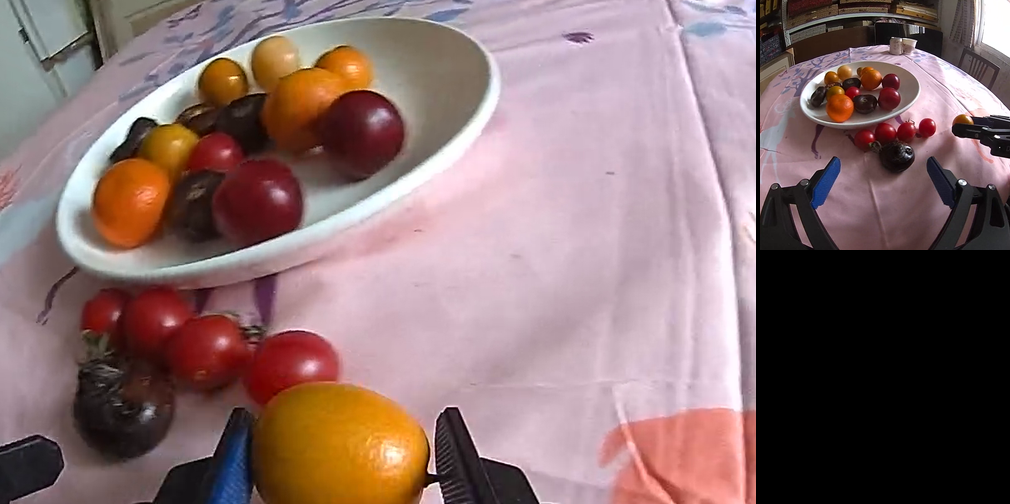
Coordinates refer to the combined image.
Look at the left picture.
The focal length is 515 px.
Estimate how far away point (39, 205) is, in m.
0.348
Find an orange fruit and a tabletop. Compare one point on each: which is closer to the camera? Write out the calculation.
Orange fruit: pixel (341, 458), depth ≈ 10.0 cm
Tabletop: pixel (636, 225), depth ≈ 18.7 cm
Comparison: 10.0 < 18.7
Closer to the camera: orange fruit
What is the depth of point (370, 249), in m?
0.214
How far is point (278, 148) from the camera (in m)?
0.283
